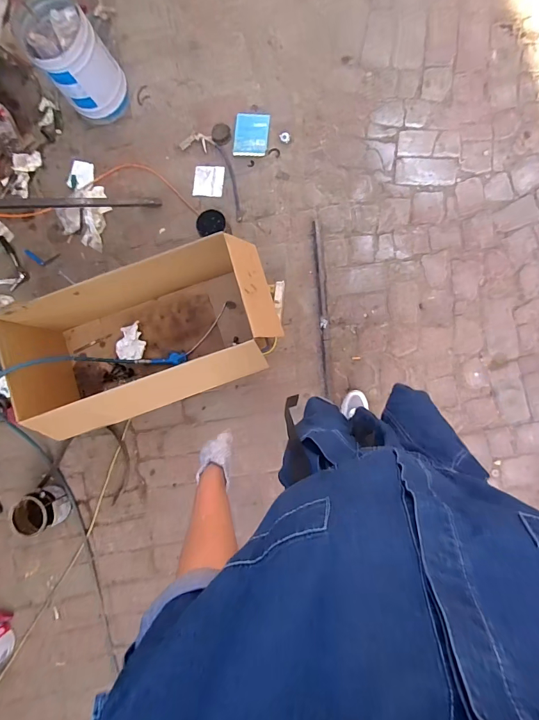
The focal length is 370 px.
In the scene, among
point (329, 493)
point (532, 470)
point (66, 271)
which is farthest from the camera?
point (66, 271)

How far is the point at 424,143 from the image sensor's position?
4.564 ft

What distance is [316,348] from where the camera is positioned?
1.450m

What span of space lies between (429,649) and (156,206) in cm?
171.0

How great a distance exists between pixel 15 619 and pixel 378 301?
198.9 centimetres

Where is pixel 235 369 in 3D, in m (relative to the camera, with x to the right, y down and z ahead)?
(-0.111, 0.034, 1.268)

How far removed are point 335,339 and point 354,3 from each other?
1.361 metres

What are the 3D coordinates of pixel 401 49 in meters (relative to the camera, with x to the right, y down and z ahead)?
(0.522, -1.225, 1.420)

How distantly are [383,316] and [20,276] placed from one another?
1559mm

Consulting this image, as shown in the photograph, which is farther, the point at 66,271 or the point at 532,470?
the point at 66,271

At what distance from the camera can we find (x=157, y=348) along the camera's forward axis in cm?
153.1

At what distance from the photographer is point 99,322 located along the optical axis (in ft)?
5.242

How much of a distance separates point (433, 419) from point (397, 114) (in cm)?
127.2

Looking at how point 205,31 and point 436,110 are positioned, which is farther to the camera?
point 205,31

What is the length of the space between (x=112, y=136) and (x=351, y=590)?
1.928 meters

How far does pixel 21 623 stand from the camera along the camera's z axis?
5.199 feet

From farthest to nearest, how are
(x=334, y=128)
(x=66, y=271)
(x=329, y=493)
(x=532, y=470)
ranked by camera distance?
1. (x=66, y=271)
2. (x=334, y=128)
3. (x=532, y=470)
4. (x=329, y=493)

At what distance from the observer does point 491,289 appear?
132.6 centimetres

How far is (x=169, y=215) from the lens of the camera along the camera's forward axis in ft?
5.171

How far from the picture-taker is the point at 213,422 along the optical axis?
151.9cm

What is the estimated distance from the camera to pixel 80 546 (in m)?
1.570

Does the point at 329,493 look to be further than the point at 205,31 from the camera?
No

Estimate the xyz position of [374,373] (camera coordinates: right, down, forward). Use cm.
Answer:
(41.2, 5.3, 140.3)
